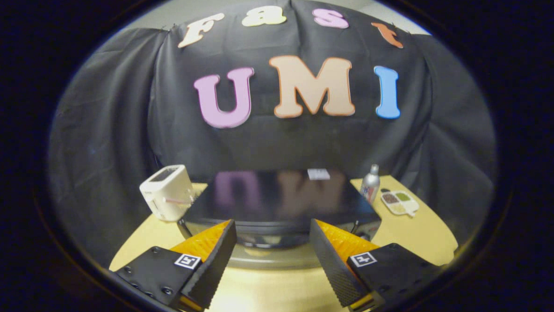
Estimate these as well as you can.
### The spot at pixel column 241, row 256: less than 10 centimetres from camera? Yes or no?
No

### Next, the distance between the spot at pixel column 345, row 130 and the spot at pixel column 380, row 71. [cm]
40.5 centimetres

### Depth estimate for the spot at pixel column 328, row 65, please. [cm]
50.9 centimetres

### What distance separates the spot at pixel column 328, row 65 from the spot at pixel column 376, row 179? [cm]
53.8 centimetres

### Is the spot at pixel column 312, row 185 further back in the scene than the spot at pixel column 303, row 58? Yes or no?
No

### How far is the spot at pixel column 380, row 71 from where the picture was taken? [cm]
48.5 centimetres

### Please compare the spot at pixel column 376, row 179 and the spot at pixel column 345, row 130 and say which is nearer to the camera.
The spot at pixel column 376, row 179

